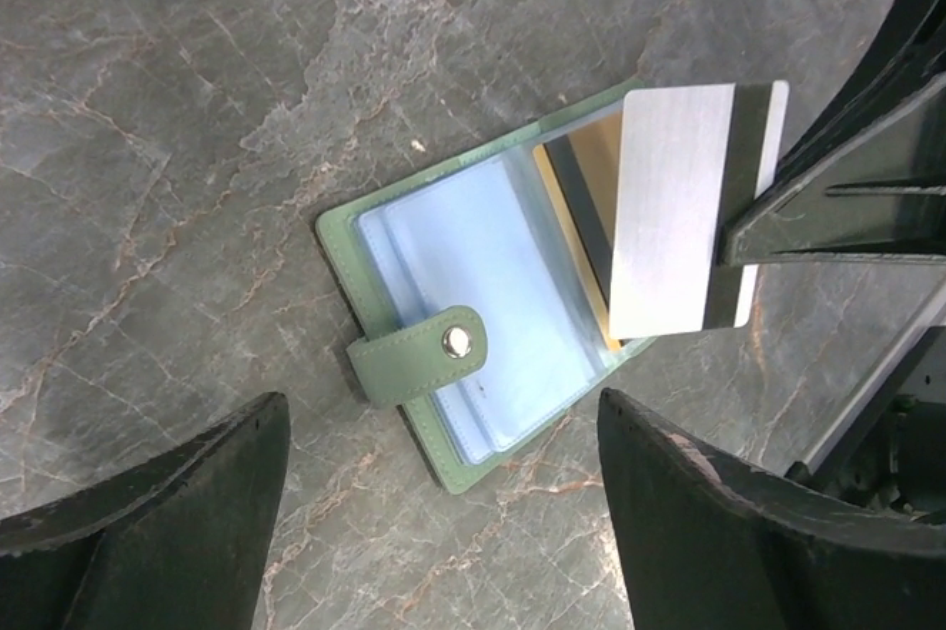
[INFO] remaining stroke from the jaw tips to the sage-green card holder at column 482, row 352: 39 mm.
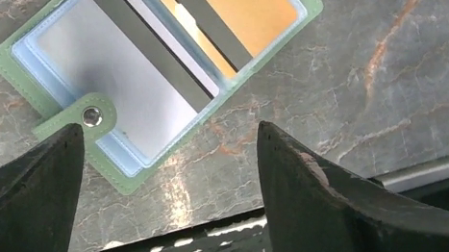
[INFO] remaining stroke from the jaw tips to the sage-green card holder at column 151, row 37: 75 mm.
